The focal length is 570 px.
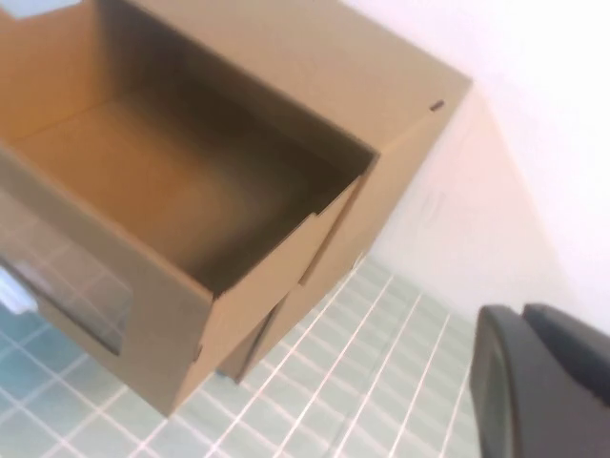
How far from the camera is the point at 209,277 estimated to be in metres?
0.466

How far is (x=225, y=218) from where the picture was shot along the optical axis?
20.13 inches

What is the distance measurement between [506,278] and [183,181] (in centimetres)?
42.5

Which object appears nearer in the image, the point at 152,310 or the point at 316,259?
the point at 152,310

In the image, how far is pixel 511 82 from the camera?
0.628 m

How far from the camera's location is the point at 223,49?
0.448m

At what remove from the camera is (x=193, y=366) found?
327 mm

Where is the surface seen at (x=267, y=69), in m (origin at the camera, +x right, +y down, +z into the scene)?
(-0.023, -0.128, 0.445)

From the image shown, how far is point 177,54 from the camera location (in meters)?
0.609

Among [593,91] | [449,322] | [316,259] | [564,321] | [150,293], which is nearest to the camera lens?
[564,321]

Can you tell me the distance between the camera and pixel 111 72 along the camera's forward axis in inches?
21.54

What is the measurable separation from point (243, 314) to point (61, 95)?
11.79 inches

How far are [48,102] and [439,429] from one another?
20.23 inches

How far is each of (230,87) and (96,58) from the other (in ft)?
0.480

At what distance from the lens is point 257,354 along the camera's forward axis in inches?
21.43

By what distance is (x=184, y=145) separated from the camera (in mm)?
558

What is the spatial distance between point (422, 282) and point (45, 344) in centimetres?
47.7

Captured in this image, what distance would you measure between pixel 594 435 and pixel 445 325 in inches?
30.14

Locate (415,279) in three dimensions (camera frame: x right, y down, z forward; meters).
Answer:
(0.160, 0.060, 0.784)

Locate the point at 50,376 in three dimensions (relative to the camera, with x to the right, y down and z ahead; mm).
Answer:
(-207, 118, 486)

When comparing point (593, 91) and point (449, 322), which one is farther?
point (449, 322)

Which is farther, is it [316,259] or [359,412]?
[359,412]

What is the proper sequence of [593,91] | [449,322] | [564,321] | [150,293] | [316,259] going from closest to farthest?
1. [564,321]
2. [150,293]
3. [316,259]
4. [593,91]
5. [449,322]
